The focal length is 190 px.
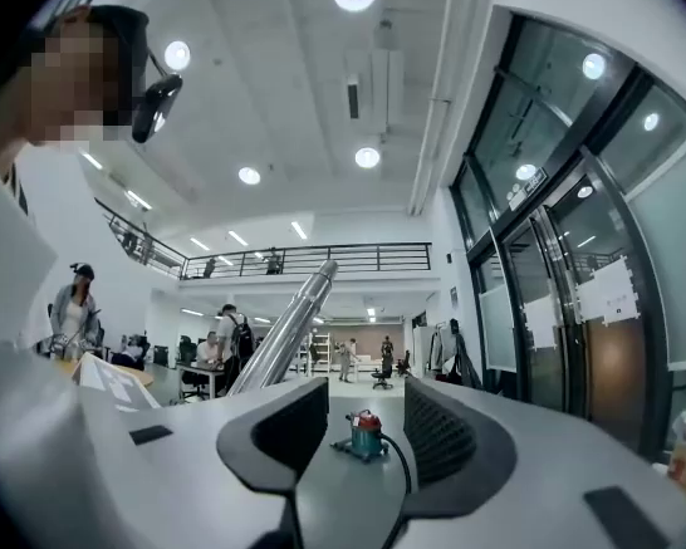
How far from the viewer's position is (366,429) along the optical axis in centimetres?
154.7

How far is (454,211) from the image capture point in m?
3.694

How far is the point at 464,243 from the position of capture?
339.7 cm

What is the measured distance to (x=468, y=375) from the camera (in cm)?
235.3

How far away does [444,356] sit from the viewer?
282.3 cm

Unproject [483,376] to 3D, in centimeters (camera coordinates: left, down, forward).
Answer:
(-238.4, 175.4, 248.6)

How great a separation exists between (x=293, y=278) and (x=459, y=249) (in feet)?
12.786

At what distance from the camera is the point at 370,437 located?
4.959 feet

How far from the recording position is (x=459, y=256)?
3.324 metres

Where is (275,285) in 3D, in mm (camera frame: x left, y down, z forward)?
(1770, 286, 4913)

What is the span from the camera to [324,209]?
5.641 m

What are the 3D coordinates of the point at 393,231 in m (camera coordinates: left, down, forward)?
(-1.437, -1.236, 5.245)

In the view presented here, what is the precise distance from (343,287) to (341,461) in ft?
11.786

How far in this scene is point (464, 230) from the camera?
348.3 centimetres

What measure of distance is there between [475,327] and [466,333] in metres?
0.209
